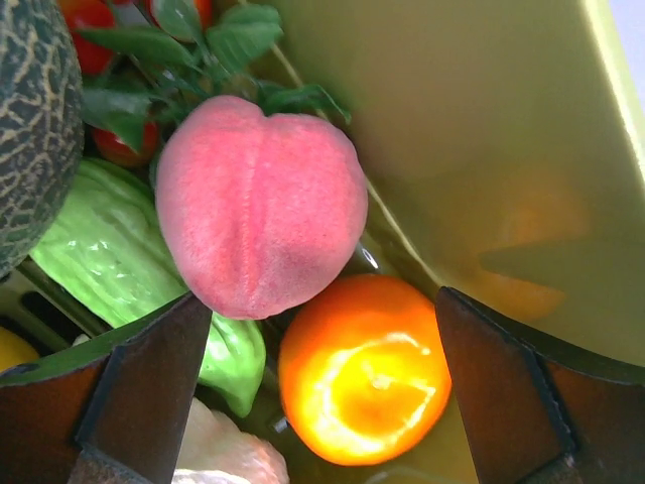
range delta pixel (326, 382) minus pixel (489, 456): 5.5cm
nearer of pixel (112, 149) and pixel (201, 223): pixel (201, 223)
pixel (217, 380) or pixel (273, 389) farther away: pixel (273, 389)
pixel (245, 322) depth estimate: 16.4cm
